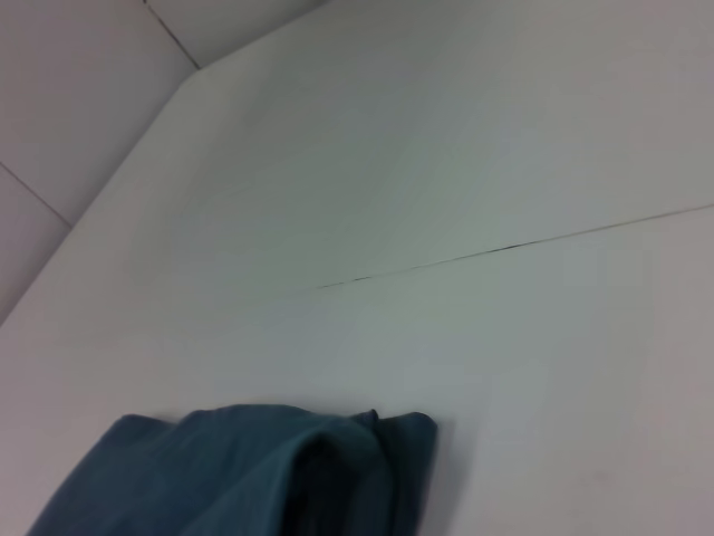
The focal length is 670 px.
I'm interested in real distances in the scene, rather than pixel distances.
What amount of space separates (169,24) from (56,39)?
0.665 feet

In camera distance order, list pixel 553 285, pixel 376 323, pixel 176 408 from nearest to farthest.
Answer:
pixel 553 285, pixel 376 323, pixel 176 408

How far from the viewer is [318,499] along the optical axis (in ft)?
1.098

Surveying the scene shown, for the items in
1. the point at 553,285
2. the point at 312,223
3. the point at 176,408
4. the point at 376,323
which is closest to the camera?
the point at 553,285

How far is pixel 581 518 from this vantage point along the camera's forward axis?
27.4 centimetres

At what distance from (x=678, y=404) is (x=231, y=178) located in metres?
0.565

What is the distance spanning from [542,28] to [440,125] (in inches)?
4.83

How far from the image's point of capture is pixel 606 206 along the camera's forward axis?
387 mm

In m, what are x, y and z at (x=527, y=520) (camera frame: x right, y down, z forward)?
(0.069, 0.105, 0.286)

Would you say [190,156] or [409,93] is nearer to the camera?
[409,93]

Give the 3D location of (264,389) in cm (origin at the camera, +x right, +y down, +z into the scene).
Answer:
(-6.6, 7.9, 45.2)

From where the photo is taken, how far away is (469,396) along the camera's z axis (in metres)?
0.348

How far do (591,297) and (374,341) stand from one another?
0.136 meters

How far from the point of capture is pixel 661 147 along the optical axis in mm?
396

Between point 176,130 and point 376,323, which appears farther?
point 176,130

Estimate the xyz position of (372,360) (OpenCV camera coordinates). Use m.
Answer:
(0.005, 0.054, 0.410)

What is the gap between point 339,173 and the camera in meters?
0.607

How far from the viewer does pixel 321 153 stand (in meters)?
0.658

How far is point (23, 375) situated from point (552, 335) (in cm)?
57.6

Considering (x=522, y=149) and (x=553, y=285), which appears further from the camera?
(x=522, y=149)

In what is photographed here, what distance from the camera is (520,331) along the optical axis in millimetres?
359

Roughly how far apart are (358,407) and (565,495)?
13.7 centimetres

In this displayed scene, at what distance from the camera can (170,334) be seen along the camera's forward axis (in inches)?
22.84
